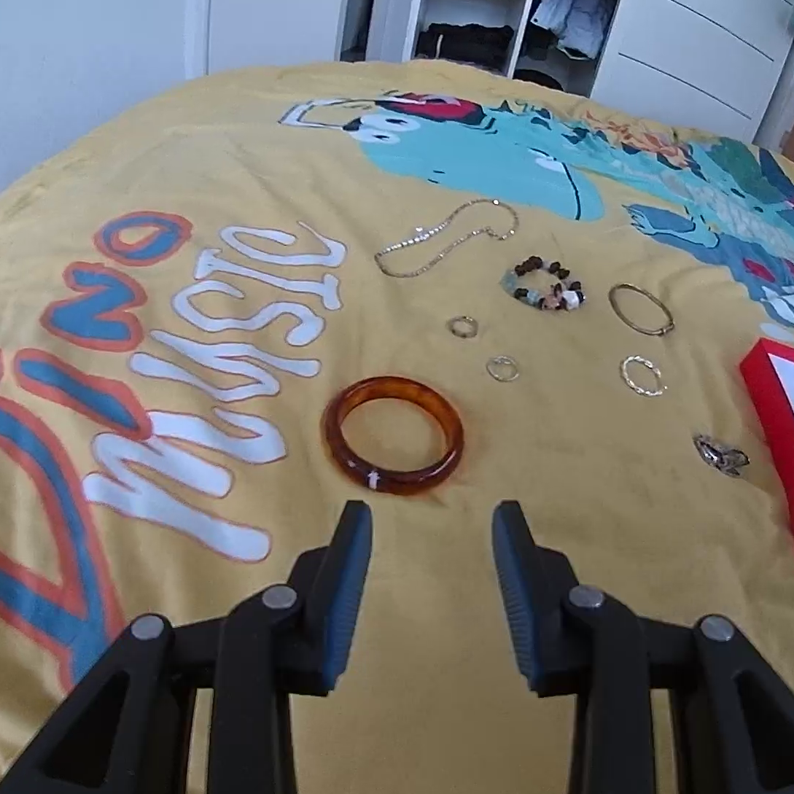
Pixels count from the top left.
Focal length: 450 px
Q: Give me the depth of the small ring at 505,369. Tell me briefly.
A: It's about 30 cm away.
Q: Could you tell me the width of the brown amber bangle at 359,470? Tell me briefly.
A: About 8 cm.
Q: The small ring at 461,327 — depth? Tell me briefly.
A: Roughly 32 cm.
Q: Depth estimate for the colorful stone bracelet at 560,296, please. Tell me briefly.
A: Around 35 cm.
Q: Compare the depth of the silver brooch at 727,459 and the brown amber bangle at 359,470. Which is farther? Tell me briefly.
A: The silver brooch is further away.
